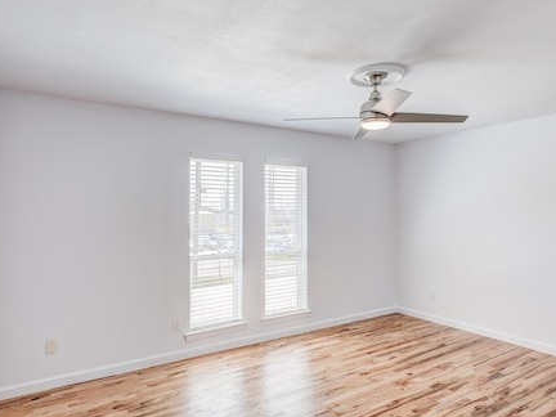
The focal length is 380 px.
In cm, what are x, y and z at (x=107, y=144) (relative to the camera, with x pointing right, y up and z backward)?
(-154, 57, -361)

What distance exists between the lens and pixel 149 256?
3.76 m

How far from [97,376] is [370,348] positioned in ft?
8.74

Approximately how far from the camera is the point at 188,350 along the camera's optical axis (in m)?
3.90

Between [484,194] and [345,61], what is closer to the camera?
[345,61]

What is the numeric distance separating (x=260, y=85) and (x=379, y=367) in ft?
8.98

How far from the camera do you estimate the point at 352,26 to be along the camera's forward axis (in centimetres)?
210

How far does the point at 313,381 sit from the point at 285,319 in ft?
4.22

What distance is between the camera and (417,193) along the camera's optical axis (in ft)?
17.2

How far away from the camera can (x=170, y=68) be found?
2759 millimetres

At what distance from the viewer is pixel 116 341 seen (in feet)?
11.8

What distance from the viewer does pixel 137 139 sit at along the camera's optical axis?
12.3ft

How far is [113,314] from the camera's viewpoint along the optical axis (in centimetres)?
358

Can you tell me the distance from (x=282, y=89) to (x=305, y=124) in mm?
1253

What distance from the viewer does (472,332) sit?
448 cm

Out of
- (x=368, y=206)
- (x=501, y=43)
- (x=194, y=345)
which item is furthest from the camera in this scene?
(x=368, y=206)

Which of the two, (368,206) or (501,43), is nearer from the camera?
(501,43)

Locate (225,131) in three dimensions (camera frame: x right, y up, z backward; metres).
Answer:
(-0.55, 0.82, -4.18)

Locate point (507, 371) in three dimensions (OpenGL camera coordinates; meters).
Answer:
(2.12, -1.50, -3.36)

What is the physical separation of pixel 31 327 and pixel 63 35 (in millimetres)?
2323

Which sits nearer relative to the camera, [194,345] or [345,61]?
[345,61]

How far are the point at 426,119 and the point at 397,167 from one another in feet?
9.38

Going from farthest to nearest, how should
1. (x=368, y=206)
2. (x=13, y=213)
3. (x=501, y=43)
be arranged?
(x=368, y=206) > (x=13, y=213) > (x=501, y=43)
